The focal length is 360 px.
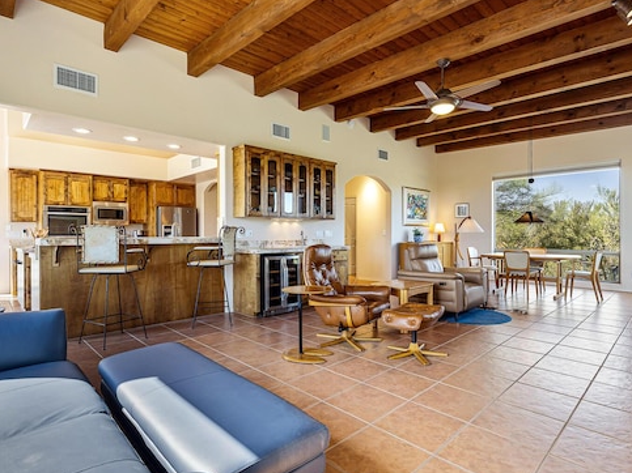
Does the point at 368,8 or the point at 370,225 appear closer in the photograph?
the point at 368,8

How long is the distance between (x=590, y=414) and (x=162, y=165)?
8419 mm

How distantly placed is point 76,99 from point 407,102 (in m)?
4.27

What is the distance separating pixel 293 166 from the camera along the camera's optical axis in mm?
5726

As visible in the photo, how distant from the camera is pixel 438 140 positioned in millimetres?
8116

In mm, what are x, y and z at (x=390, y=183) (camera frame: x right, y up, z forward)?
(1621, 1123, 7714)

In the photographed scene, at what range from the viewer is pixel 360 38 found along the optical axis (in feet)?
12.8

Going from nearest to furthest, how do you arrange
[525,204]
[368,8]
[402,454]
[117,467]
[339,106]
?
[117,467] → [402,454] → [368,8] → [339,106] → [525,204]

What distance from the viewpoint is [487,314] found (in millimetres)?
4934

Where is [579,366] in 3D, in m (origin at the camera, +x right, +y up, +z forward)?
(2.23, -1.10, 2.93)

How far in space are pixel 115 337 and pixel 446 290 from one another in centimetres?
391

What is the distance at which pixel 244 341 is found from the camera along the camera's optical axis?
383cm

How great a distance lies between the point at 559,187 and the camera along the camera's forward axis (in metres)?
7.44

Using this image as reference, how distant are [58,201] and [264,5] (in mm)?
5810

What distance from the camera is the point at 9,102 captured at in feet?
12.0

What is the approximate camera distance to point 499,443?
1.86m

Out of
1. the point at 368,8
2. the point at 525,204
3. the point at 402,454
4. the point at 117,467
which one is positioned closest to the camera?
the point at 117,467

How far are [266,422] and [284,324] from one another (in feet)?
10.5

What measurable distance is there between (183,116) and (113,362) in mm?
3518

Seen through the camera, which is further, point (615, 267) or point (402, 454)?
point (615, 267)

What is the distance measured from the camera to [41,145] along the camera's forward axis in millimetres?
7002

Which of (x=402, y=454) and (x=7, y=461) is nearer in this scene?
(x=7, y=461)

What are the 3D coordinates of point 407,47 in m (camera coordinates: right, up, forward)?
(1.17, 2.37, 4.57)
